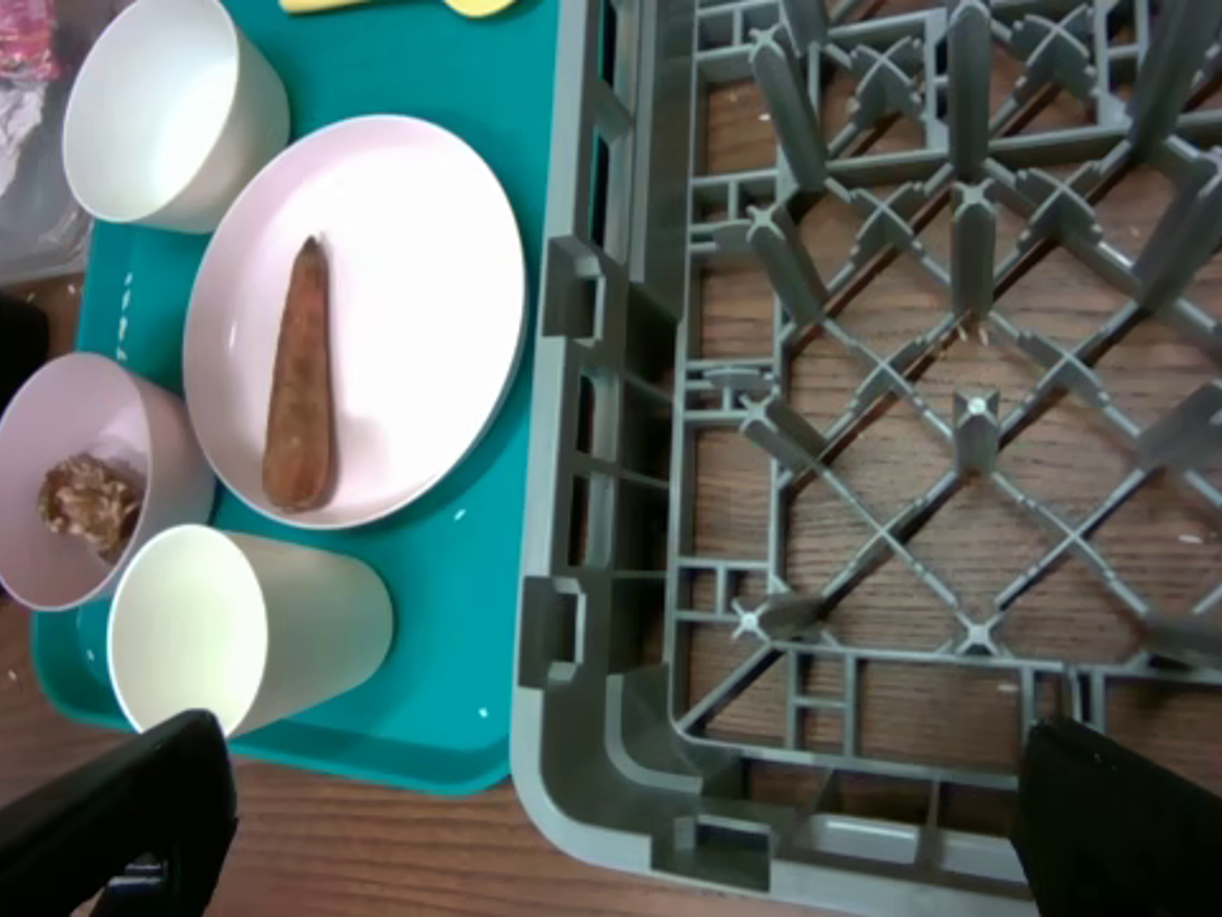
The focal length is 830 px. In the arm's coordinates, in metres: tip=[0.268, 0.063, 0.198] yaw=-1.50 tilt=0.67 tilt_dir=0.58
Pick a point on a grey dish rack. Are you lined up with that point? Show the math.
Grey dish rack: at (637, 780)
Going straight down, the gripper lands at: (833, 641)
Gap right in the picture ~ -0.052 m
Gap up in the picture ~ -0.039 m
Picture right, in the arm's axes = (cos(yaw), sin(yaw)) = (cos(-1.50), sin(-1.50)) = (0.071, -0.997)
Picture up, in the arm's axes = (-sin(yaw), cos(yaw)) = (0.997, 0.071)
Move = gap right * picture right + gap up * picture up = -0.052 * (0.071, -0.997) + (-0.039) * (0.997, 0.071) = (-0.043, 0.049) m
Target = tip + move = (0.268, 0.063) + (-0.043, 0.049) = (0.225, 0.112) m
Length of the move = sqrt((-0.043)**2 + 0.049**2) = 0.065 m
Lined up (within 0.02 m)? 0.065 >= 0.02, so no
